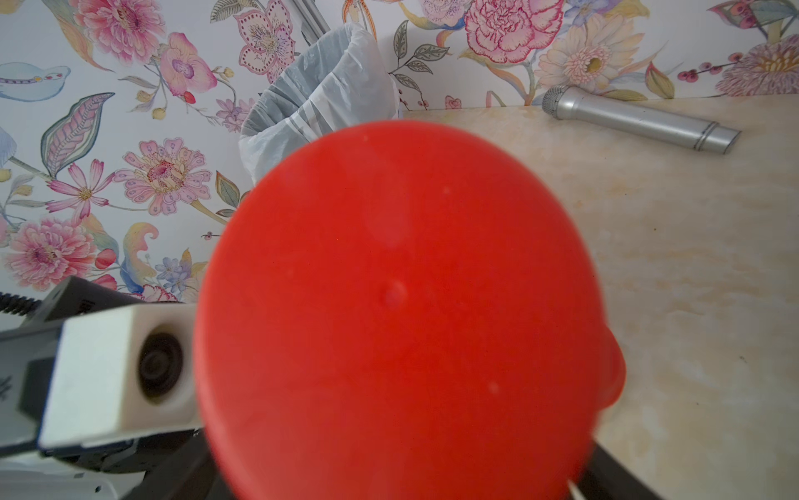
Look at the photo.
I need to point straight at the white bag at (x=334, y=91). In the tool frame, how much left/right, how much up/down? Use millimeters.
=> left: 72; up: 87
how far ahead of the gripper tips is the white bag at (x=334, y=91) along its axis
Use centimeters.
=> 31.8
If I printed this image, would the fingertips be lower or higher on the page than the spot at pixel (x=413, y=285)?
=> lower
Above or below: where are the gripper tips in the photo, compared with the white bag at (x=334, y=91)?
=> below
